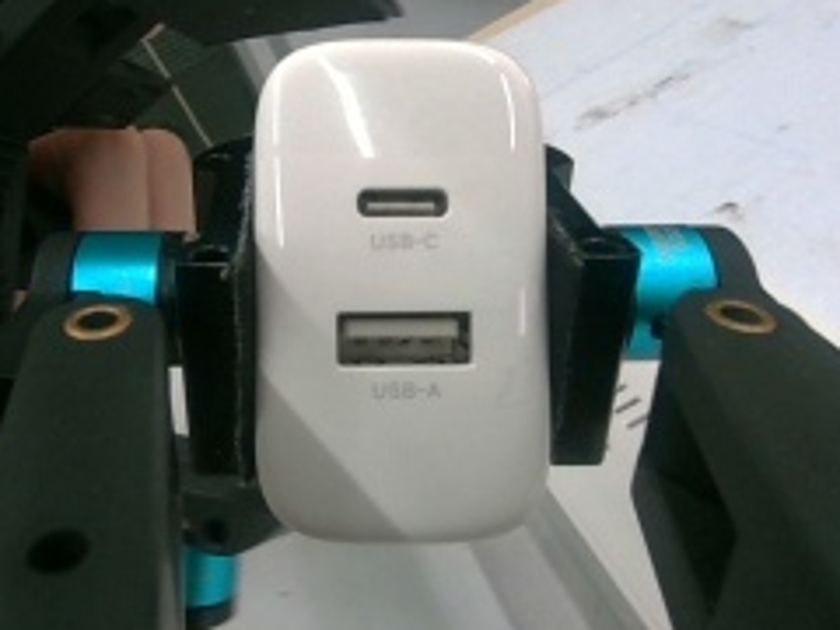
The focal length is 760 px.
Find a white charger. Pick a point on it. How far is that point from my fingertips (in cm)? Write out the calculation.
Where the fingertips would meet: at (374, 298), depth ≈ 11.2 cm
White charger: at (400, 194), depth ≈ 9.4 cm
Forward = object depth - fingertip depth = 9.4 - 11.2 = -1.8 cm
Right of the fingertips ≈ 0.2 cm
Down from the fingertips ≈ -1.4 cm
Distance = √(forward² + right² + down²) = √((-1.8)² + 0.2² + (-1.4)²) = 2.3 cm
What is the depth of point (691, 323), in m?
0.07
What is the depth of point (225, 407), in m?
0.09
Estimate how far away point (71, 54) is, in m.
0.14
